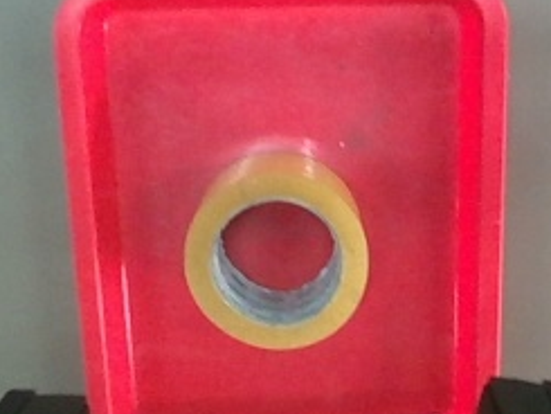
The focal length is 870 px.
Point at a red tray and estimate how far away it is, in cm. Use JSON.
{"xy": [365, 77], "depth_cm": 54.6}
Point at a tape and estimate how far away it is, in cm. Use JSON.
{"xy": [264, 316], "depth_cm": 53.8}
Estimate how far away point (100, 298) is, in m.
0.542
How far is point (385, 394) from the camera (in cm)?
59.6
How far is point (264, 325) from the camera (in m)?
0.531
